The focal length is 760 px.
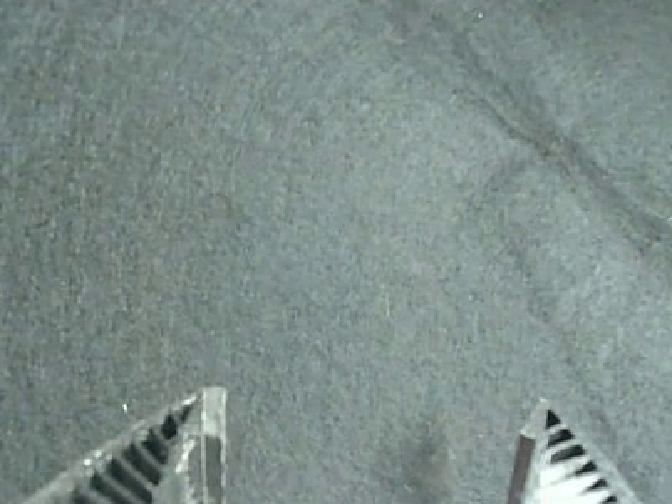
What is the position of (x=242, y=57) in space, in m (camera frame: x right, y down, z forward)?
(-0.023, -0.048, 0.192)

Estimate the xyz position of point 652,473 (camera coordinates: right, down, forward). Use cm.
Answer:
(7.1, 5.0, 17.5)

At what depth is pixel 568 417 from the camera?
0.575 ft

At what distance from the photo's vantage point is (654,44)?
0.721 feet

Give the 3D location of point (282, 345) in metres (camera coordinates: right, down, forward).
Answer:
(-0.012, 0.021, 0.167)

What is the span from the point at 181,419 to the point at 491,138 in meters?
0.12

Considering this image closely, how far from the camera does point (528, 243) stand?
18.9 cm

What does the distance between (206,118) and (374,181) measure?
1.70 inches

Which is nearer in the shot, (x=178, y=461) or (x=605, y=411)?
(x=178, y=461)

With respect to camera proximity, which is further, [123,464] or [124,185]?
[124,185]

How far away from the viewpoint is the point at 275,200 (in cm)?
17.9

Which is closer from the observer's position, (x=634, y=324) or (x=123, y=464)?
(x=123, y=464)

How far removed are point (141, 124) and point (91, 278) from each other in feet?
0.13

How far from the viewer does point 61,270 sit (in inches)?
6.41

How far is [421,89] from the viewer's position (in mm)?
198

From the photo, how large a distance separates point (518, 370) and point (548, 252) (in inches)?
1.24

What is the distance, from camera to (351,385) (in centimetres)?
16.6

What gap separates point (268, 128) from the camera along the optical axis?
18.6 cm

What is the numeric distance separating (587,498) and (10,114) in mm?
144

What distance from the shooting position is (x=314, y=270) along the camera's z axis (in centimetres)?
17.5

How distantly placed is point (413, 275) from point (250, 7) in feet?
0.27
